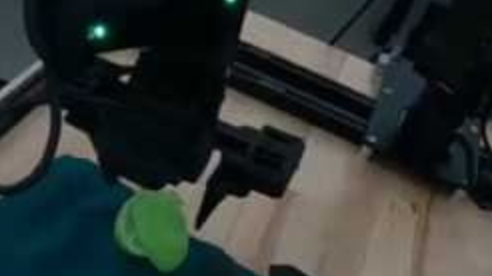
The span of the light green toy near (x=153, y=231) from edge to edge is 2 inches.
